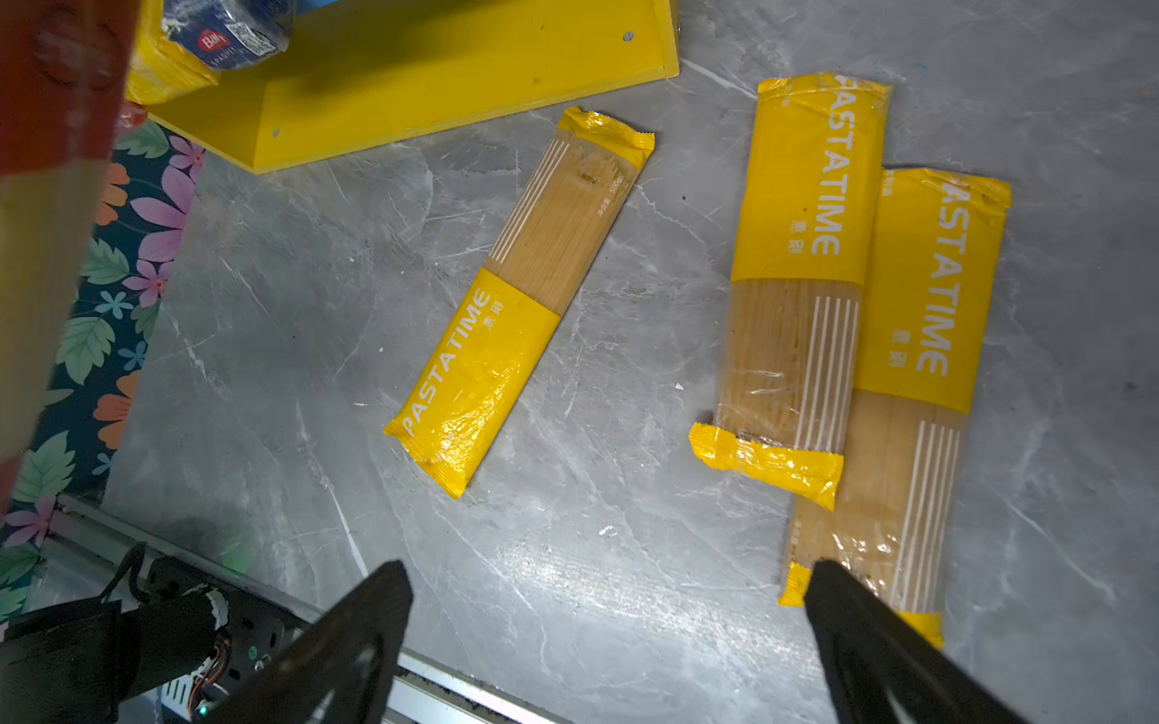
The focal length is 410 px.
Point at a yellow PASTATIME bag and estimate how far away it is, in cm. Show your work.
Position in the image: (774, 435)
Opposite edges: (760, 479), (841, 76)
Apparent span = √((841 − 760)² + (479 − 76)²) = 411 px
Actual span ≈ 25.9 cm
Distance from the camera = focal length × actual span / apparent span = 410 × 25.9 / 411 = 25.8 cm
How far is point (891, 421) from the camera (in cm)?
23.7
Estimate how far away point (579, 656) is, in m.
0.293
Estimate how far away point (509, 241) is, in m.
0.341
